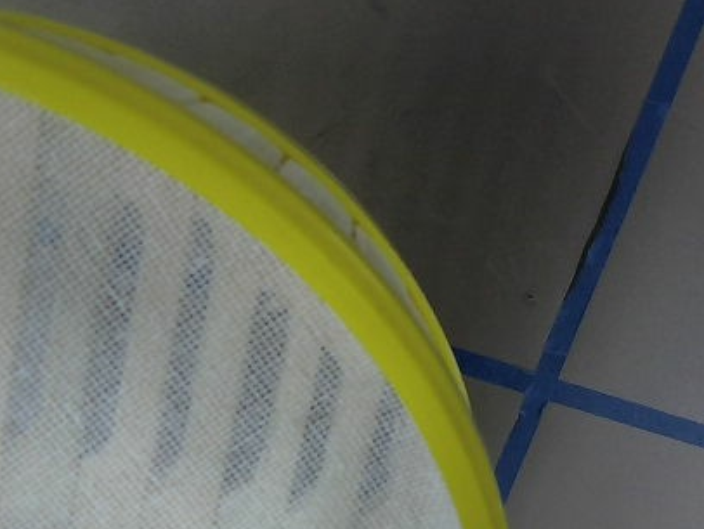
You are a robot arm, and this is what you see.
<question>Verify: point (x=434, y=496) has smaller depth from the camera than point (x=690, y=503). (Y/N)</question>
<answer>Y</answer>
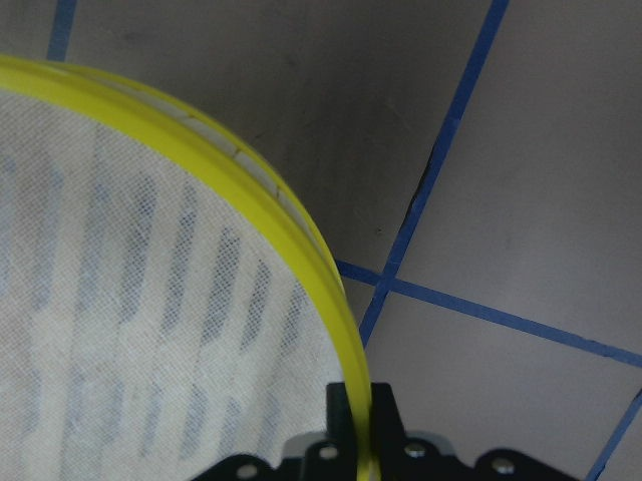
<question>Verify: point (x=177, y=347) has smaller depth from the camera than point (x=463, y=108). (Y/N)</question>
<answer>Y</answer>
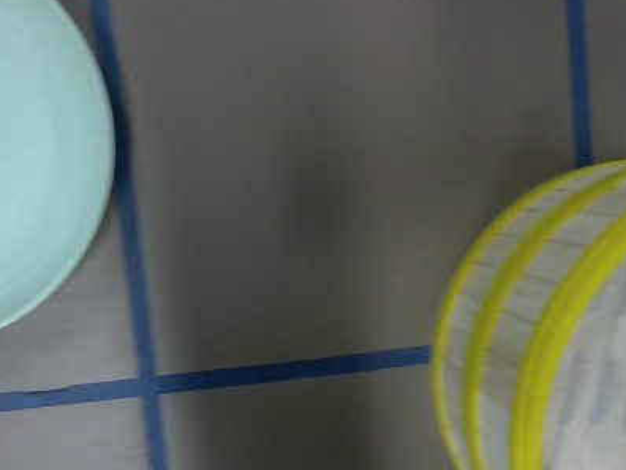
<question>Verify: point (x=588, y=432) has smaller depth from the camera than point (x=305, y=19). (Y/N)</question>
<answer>Y</answer>
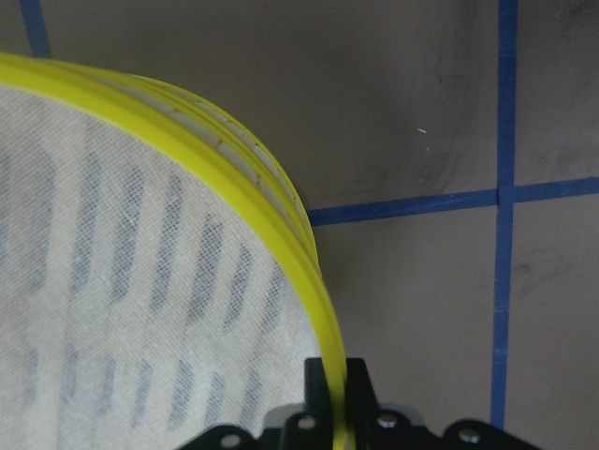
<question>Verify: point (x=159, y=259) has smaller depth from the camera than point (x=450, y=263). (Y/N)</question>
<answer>Y</answer>
